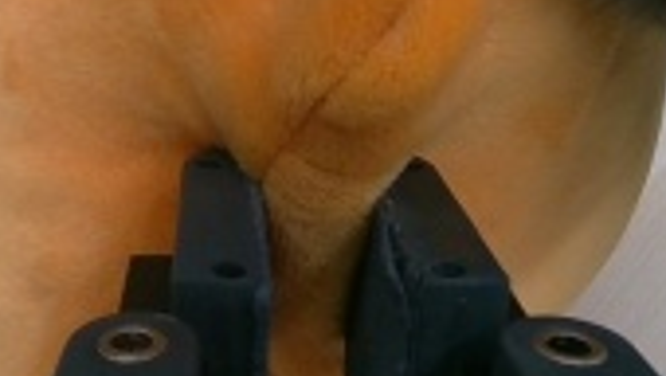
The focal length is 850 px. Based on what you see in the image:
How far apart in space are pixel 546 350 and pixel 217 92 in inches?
1.65

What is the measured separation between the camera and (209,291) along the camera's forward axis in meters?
0.07

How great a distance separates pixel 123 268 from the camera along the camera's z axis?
10.4cm

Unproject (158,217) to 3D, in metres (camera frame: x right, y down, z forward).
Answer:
(-0.021, 0.004, 0.101)

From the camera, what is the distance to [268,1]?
8.5cm

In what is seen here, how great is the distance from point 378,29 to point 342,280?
30 mm

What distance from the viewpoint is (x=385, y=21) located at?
0.275ft

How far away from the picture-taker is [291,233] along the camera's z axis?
9.6 cm

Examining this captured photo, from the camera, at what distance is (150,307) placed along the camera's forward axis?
8.5 centimetres

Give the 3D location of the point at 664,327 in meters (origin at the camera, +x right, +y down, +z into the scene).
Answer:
(0.082, 0.035, 0.224)

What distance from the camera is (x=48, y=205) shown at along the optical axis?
103 millimetres

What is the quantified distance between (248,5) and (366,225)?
28 mm

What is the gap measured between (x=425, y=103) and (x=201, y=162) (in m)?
0.03

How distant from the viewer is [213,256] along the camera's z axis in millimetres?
79

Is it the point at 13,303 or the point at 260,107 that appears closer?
the point at 260,107

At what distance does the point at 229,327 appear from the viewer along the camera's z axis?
76mm

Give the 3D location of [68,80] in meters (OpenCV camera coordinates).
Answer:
(-0.030, -0.012, 0.094)
